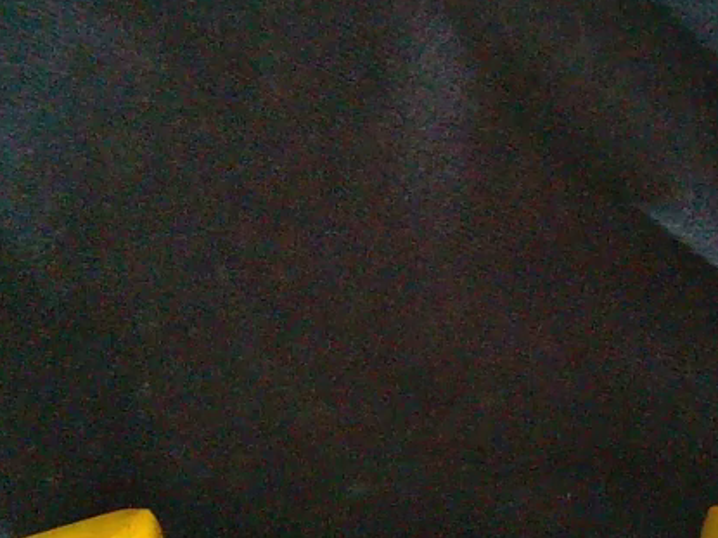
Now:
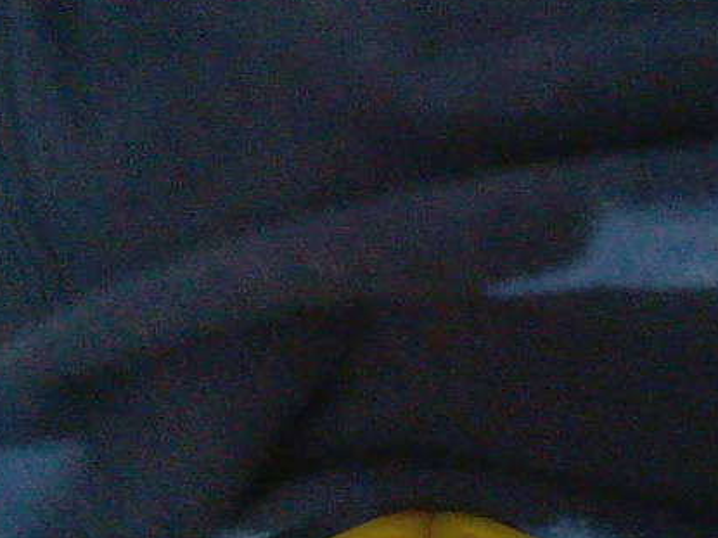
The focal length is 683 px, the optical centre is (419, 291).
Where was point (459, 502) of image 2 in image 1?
moved
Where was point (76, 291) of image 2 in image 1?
out of view
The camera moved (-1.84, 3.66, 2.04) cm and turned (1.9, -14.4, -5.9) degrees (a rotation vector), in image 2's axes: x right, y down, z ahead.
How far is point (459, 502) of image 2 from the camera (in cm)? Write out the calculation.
Same point in image 1: it moved, so can't triangulate
Estimated depth ≈ 9.1 cm
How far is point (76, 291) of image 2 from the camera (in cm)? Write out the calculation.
Same point in image 1: out of view, so can't triangulate
Estimated depth ≈ 10.5 cm
